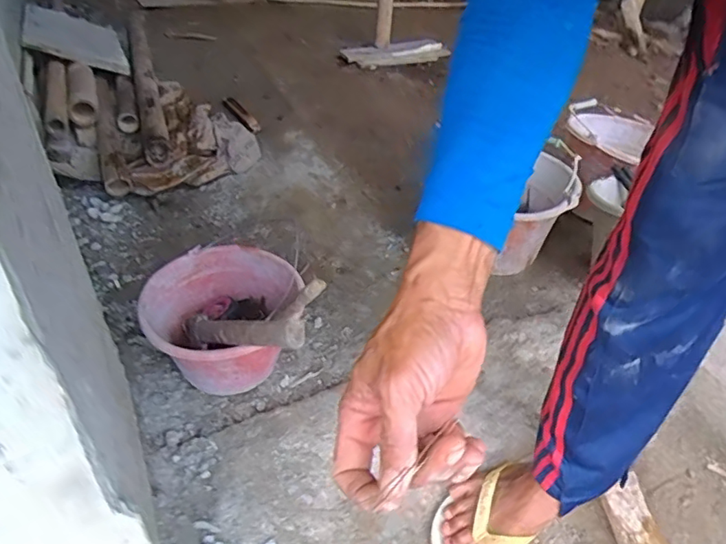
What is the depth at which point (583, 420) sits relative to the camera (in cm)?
60.7

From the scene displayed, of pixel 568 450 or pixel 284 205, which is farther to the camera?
pixel 284 205

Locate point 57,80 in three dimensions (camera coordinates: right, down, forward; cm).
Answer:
(-89.2, -55.9, 159.4)

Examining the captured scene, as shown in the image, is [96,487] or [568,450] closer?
[96,487]

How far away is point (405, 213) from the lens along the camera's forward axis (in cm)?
129.2

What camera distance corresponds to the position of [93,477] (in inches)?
15.03

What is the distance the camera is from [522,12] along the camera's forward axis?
336mm

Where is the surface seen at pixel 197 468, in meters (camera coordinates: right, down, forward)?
(-0.236, 0.281, 0.779)

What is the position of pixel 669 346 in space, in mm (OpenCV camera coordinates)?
(302, 73, 538)

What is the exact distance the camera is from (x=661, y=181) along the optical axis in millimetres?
427

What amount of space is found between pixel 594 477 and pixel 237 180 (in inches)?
42.73

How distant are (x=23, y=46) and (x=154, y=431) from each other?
5.606 ft

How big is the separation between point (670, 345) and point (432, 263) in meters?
0.336

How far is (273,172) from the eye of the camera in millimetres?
1406

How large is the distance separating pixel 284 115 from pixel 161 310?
957 millimetres

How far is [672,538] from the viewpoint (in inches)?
29.04

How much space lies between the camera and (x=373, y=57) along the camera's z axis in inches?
80.27

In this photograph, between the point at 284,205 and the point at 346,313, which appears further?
the point at 284,205

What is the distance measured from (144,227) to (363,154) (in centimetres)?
59.6

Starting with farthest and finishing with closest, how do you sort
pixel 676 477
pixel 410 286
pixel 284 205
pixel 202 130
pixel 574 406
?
pixel 202 130, pixel 284 205, pixel 676 477, pixel 574 406, pixel 410 286

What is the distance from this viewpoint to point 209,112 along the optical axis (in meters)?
1.606

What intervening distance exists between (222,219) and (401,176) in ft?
1.522

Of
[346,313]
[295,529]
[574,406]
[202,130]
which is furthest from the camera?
[202,130]
